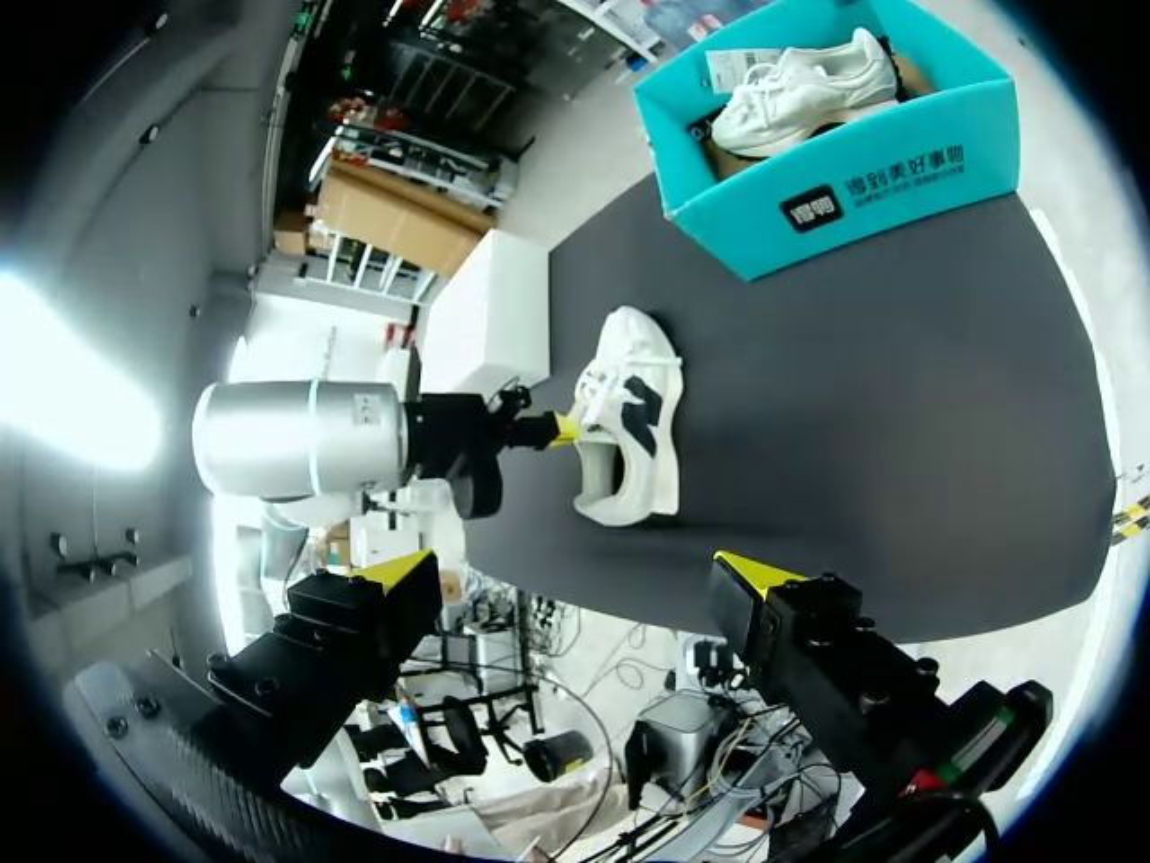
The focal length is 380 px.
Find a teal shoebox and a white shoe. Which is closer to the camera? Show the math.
Teal shoebox: pixel (732, 214), depth: about 29.2 cm
White shoe: pixel (629, 391), depth: about 44.3 cm
Comparison: 29.2 < 44.3
Closer: teal shoebox
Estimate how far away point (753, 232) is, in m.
0.314
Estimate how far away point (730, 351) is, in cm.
41.8
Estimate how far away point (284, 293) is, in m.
3.708
